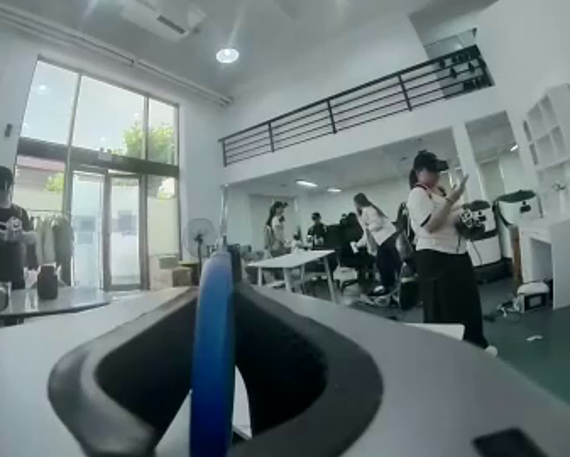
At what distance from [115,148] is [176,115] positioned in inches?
75.79

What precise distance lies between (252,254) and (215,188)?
6.729 ft

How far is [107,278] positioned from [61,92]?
11.915 ft

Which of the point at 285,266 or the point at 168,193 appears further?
the point at 168,193

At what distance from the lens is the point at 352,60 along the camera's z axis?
15.259 ft

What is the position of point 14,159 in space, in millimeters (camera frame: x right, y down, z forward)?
(-3974, -772, 2398)

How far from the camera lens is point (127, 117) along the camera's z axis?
4.329 meters

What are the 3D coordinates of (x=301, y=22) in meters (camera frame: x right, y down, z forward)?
(0.636, -4.670, 4.808)

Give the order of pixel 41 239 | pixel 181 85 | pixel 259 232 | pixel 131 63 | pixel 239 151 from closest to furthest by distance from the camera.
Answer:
pixel 41 239, pixel 131 63, pixel 181 85, pixel 239 151, pixel 259 232

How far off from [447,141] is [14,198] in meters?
7.723

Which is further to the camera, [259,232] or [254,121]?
[259,232]

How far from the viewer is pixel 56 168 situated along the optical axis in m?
3.170

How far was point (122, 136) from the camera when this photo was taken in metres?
4.249

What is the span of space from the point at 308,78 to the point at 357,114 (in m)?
1.463

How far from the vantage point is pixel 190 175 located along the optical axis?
5.546 meters

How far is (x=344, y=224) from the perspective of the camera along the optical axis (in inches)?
178.96

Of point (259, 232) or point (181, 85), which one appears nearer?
point (181, 85)

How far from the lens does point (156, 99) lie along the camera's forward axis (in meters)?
4.907

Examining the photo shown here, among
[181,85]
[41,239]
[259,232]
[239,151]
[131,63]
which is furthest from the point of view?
[259,232]

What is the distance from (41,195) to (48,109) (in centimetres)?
157.5

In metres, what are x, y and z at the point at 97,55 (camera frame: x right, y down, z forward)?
(-3.738, -3.401, 3.457)

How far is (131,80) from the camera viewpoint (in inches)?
165.86

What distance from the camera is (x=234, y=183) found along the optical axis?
6204mm
